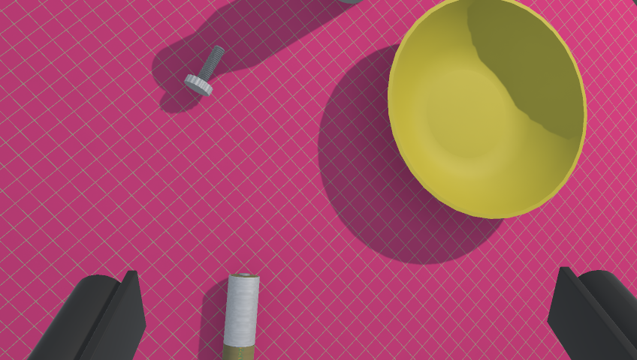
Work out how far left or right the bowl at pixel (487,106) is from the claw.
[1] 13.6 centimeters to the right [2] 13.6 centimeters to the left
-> 1
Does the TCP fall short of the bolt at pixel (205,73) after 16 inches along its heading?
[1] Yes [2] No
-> 2
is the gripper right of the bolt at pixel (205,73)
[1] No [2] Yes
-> 2
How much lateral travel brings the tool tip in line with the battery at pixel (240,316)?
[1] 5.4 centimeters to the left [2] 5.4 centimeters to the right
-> 1
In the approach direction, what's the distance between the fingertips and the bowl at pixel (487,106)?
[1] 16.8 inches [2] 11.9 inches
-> 2
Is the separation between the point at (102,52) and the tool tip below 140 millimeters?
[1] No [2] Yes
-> 1
